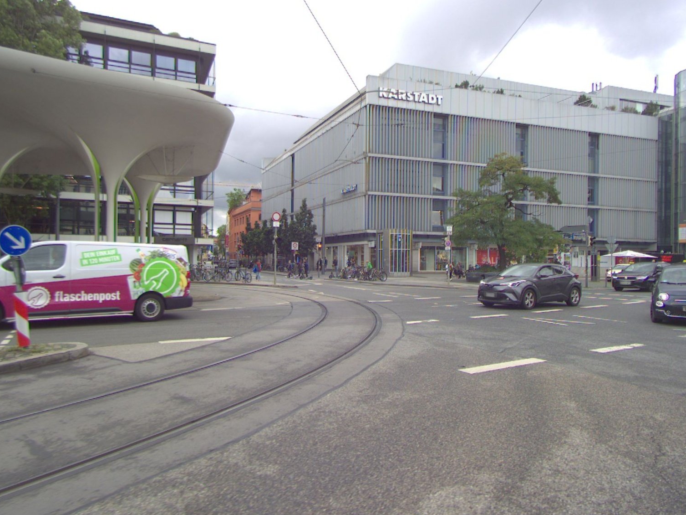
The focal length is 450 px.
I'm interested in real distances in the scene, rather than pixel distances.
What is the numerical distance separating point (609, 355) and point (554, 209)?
55.6 m

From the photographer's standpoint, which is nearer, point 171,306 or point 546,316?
point 171,306

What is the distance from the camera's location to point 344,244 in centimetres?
5531

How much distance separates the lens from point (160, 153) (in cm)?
2075

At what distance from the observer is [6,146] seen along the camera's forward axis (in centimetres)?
1749

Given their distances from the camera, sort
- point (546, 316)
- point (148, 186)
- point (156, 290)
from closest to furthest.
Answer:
1. point (156, 290)
2. point (546, 316)
3. point (148, 186)

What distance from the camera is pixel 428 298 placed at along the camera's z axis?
17.8m

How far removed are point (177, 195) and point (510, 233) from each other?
1151 inches

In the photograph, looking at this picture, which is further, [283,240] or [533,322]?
[283,240]

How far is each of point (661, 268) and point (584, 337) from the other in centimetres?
630

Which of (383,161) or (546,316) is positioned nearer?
(546,316)

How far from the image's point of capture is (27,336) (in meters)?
6.13

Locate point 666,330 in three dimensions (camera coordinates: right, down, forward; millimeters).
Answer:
(6652, 1444, 9601)

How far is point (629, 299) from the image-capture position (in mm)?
17163

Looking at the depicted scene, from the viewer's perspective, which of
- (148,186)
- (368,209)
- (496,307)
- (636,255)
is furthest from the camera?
(636,255)

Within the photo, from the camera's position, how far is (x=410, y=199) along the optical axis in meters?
50.4

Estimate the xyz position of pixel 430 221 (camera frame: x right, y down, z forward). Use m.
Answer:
(9.99, -3.96, 52.14)

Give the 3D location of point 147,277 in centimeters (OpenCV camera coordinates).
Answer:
(-475, 46, 1061)

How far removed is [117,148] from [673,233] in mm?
67951

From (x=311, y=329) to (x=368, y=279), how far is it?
23469mm

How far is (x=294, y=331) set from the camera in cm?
903

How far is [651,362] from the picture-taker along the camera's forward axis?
266 inches

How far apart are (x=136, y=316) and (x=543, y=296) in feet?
43.0
